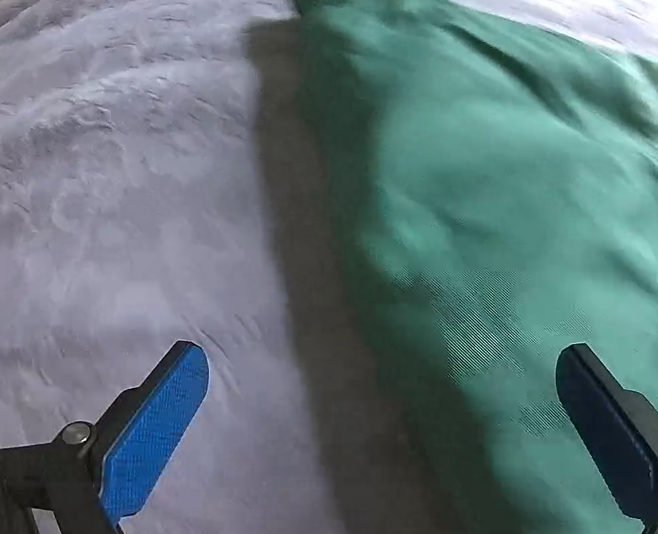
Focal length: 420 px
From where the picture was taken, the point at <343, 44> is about 19.5 cm away.
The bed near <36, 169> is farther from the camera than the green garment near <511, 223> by 6.0 cm.
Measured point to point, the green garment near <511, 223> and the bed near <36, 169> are 27.4 cm apart.
